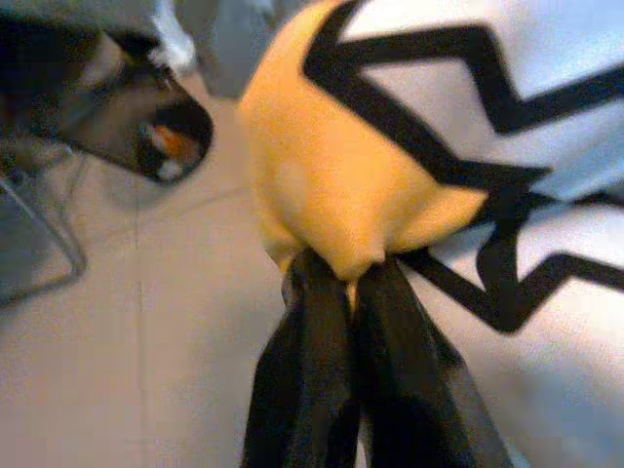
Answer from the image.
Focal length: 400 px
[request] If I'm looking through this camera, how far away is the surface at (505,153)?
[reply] 7.2 cm
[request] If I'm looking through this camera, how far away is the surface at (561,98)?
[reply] 6.6 cm
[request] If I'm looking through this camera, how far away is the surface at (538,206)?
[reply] 7.9 cm
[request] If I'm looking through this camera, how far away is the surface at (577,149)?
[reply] 7.0 cm
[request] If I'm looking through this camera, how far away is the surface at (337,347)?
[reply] 6.4 cm
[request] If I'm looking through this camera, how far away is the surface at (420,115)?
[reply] 6.9 cm
